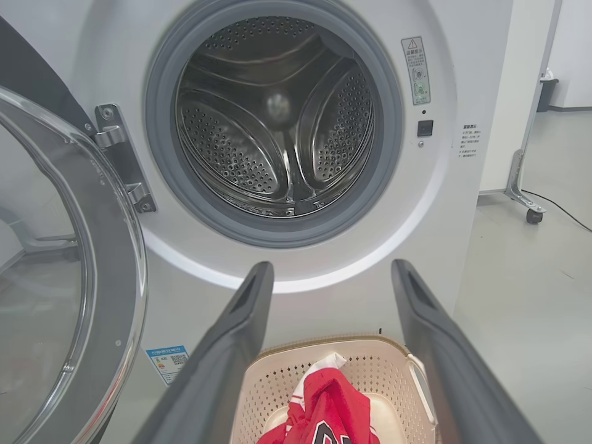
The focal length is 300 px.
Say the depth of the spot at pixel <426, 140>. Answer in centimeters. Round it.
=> 41 centimeters
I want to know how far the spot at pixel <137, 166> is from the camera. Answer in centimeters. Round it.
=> 41 centimeters
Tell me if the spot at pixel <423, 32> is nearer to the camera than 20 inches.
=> yes
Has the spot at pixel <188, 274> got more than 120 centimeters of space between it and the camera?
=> no
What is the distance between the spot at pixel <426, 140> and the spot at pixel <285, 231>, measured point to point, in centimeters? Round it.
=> 24 centimeters
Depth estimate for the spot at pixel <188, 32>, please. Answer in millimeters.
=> 360 millimeters
